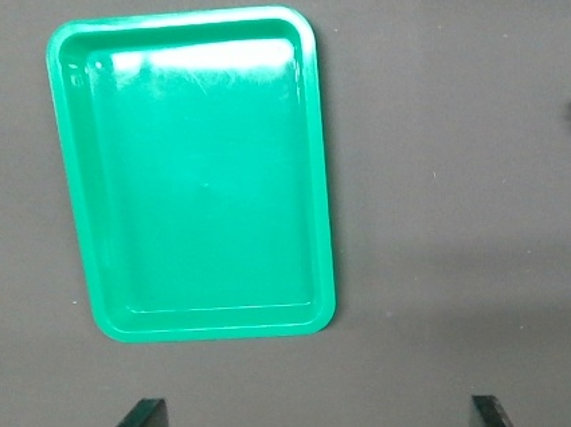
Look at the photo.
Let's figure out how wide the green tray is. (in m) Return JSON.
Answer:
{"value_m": 0.261}
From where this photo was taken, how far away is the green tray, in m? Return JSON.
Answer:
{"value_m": 0.540}
